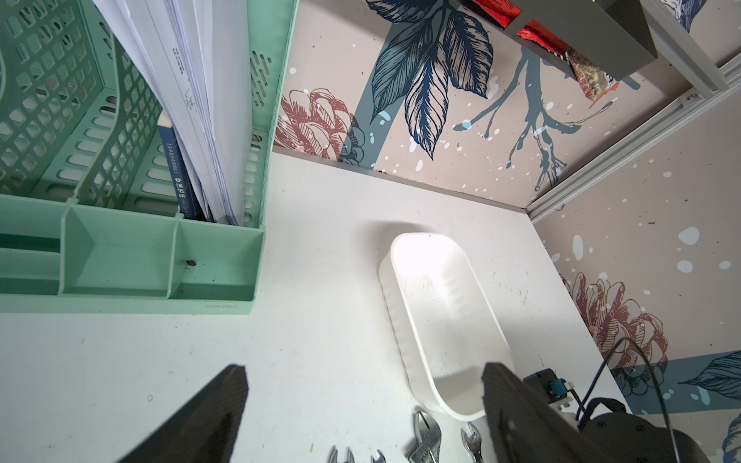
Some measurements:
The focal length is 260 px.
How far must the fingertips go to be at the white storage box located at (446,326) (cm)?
The white storage box located at (446,326) lies roughly 39.2 centimetres from the fingertips.
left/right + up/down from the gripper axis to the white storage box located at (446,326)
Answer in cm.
The in-plane displacement from the gripper axis to the white storage box located at (446,326) amounts to 13.8 centimetres to the right and 25.7 centimetres down.
